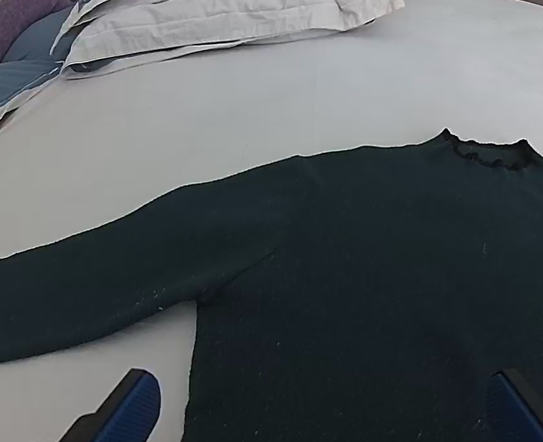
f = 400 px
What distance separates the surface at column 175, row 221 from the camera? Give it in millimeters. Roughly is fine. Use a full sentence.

In this image, the depth of the surface at column 175, row 221 is roughly 322 millimetres.

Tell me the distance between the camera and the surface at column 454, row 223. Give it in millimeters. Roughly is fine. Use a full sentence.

The surface at column 454, row 223 lies at roughly 284 millimetres from the camera.

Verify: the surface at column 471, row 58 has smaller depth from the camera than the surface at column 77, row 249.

Nope

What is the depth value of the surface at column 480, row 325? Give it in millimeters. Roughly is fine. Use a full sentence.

The range from the camera to the surface at column 480, row 325 is 214 millimetres.

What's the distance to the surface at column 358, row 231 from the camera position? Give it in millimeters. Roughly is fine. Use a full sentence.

The surface at column 358, row 231 lies at roughly 292 millimetres from the camera.

